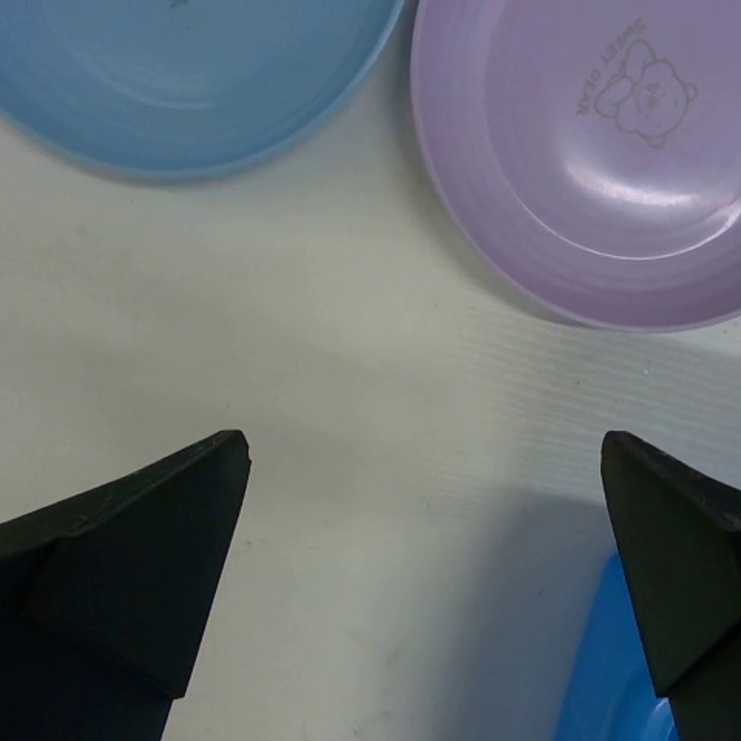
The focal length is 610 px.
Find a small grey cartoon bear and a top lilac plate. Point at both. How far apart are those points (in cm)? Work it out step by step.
Small grey cartoon bear: at (646, 96), depth ≈ 25.4 cm
Top lilac plate: at (656, 162), depth ≈ 26.0 cm
Offset in the image plane ≈ 2.7 cm
Depth offset = 26.0 - 25.4 = 0.6 cm
Straight-line distance = sqrt(offset in the image plane^2 + depth offset^2) = sqrt(2.7^2 + 0.6^2) = 2.8 cm
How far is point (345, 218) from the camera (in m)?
0.27
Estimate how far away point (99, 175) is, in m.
0.26
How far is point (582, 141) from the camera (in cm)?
25.7
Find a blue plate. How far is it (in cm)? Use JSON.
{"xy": [148, 88], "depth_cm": 24.9}
